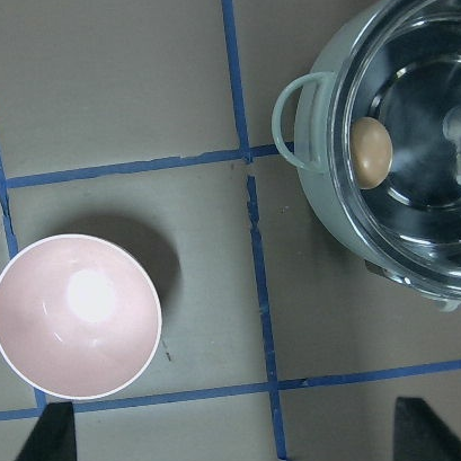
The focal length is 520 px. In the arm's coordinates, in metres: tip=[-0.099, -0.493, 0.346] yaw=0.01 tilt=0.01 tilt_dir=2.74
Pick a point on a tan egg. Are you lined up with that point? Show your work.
Tan egg: at (371, 144)
Spot straight below the gripper: (210, 245)
Offset right in the picture ~ 0.129 m
Offset up in the picture ~ 0.092 m
Picture right, in the arm's axes = (cos(yaw), sin(yaw)) = (cos(0.01), sin(0.01)) = (1.000, 0.010)
Picture up, in the arm's axes = (-sin(yaw), cos(yaw)) = (-0.010, 1.000)
Move = offset right * picture right + offset up * picture up = 0.129 * (1.000, 0.010) + 0.092 * (-0.010, 1.000) = (0.128, 0.093) m
New position = tip + move = (-0.099, -0.493) + (0.128, 0.093) = (0.029, -0.400) m
Distance to move = sqrt(0.128**2 + 0.093**2) = 0.158 m
Lined up (within 0.02 m)? 0.158 >= 0.02, so no
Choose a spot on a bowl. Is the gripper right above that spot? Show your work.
Bowl: at (76, 303)
Spot straight below the gripper: (210, 245)
Offset right in the picture ~ -0.133 m
Offset up in the picture ~ -0.056 m
Picture right, in the arm's axes = (cos(yaw), sin(yaw)) = (cos(0.01), sin(0.01)) = (1.000, 0.010)
Picture up, in the arm's axes = (-sin(yaw), cos(yaw)) = (-0.010, 1.000)
Move = offset right * picture right + offset up * picture up = -0.133 * (1.000, 0.010) + (-0.056) * (-0.010, 1.000) = (-0.132, -0.057) m
New position = tip + move = (-0.099, -0.493) + (-0.132, -0.057) = (-0.231, -0.550) m
Distance to move = sqrt((-0.132)**2 + (-0.057)**2) = 0.144 m
Lined up (within 0.02 m)? 0.144 >= 0.02, so no
